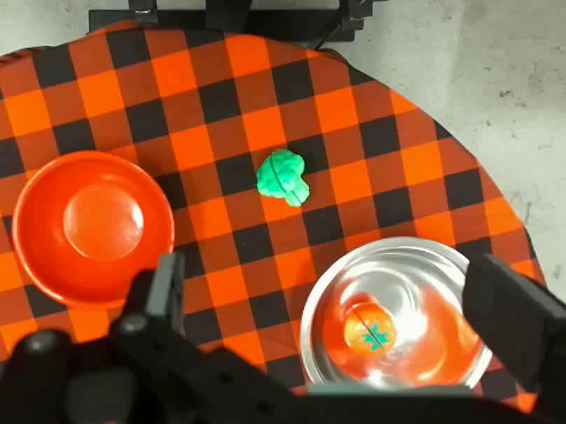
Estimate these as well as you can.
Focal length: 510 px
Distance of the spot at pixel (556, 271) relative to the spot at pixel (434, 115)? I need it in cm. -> About 50.8 cm.
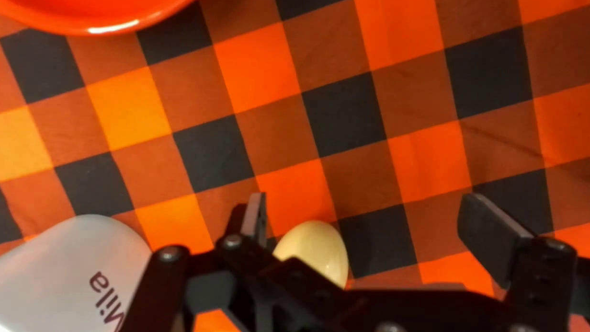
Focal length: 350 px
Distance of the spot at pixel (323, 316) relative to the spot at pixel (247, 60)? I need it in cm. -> About 15.6 cm.
